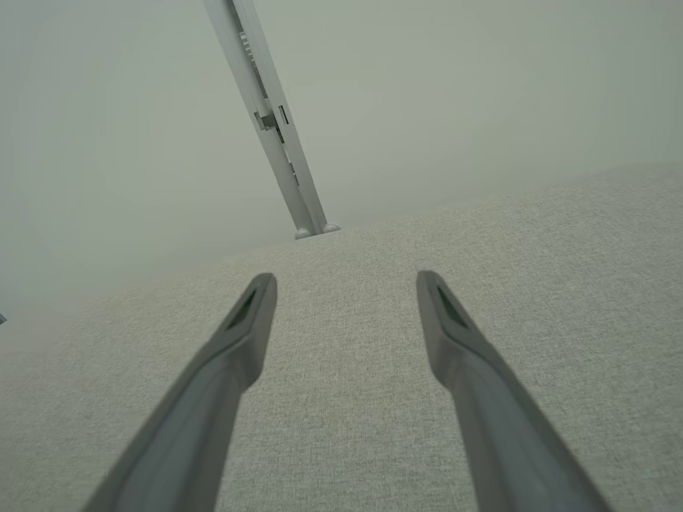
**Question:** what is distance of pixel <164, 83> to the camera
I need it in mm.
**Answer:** around 655 millimeters

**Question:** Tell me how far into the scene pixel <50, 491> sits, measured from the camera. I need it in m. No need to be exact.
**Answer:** around 0.24 meters

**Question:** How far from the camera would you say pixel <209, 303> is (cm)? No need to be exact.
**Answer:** around 38 centimeters

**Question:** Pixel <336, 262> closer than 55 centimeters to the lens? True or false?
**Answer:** true

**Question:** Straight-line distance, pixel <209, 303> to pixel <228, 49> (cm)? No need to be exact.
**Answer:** around 49 centimeters

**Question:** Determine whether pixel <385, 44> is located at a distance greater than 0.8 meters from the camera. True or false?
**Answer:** false

